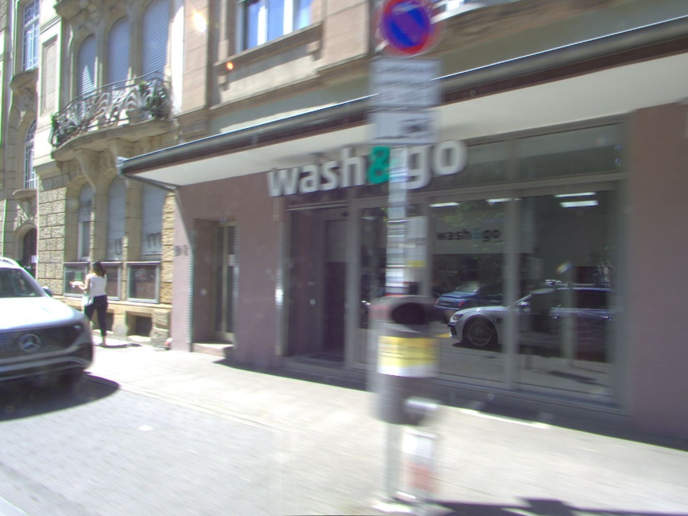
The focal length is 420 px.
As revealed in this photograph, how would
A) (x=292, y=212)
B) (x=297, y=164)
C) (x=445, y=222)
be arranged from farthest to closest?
(x=445, y=222) > (x=292, y=212) > (x=297, y=164)

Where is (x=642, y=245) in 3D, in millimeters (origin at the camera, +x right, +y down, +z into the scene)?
(2822, -111, 4079)

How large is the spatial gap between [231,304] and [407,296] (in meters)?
3.18

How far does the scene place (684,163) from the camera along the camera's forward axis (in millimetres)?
3943

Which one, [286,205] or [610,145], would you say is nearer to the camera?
[610,145]

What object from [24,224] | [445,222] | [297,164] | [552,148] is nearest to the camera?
[552,148]

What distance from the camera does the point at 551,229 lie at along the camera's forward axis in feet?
34.8

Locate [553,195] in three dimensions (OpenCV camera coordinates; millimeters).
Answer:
(2251, -647, 4615)

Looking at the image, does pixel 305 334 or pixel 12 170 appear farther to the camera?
pixel 12 170

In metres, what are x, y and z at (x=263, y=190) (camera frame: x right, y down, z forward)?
(-1.16, -0.93, 6.06)

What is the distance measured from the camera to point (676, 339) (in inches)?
154

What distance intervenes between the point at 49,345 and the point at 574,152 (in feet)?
22.6

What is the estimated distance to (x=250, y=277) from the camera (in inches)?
270

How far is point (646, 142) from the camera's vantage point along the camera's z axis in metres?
4.12

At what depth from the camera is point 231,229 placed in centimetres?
713

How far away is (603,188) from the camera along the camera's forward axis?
427 cm

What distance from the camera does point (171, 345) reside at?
7.89 m

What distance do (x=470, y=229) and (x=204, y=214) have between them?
6.00 m

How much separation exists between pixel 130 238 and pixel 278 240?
4.58 meters

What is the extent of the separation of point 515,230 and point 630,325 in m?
5.56

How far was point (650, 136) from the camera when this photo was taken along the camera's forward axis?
13.5 feet

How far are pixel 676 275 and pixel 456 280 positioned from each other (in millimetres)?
6181
